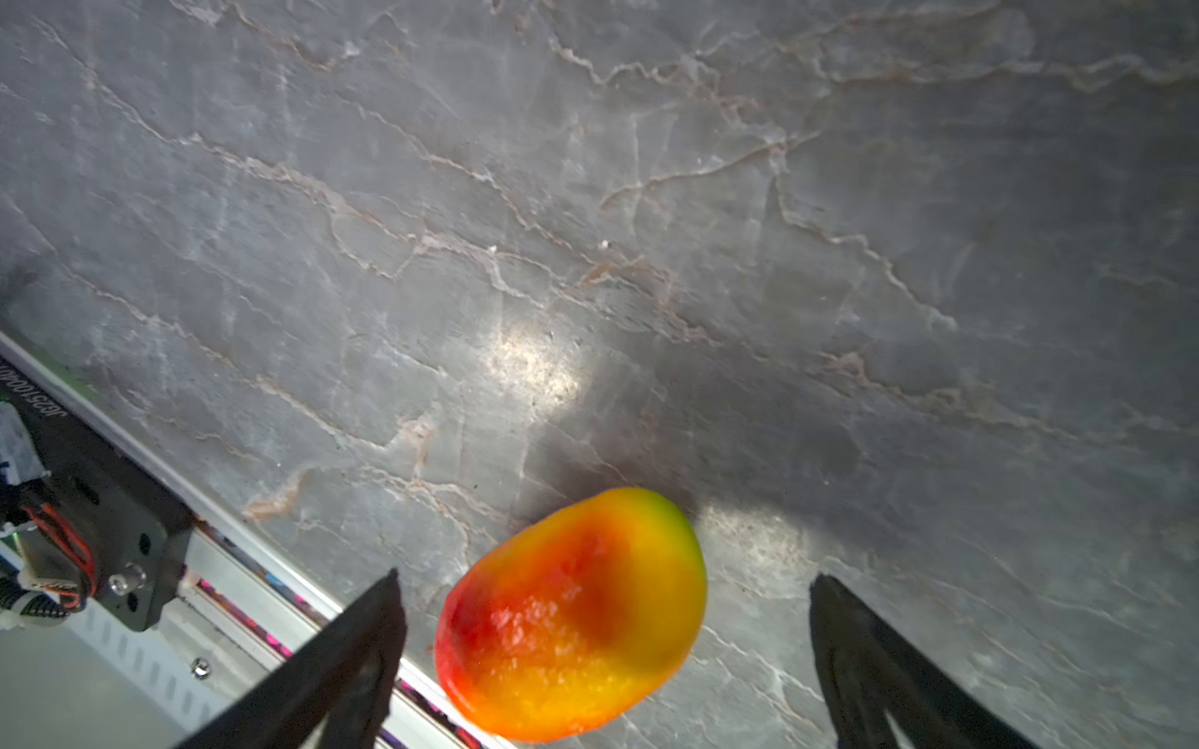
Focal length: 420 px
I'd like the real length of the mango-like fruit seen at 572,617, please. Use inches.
Roughly 2.8 inches
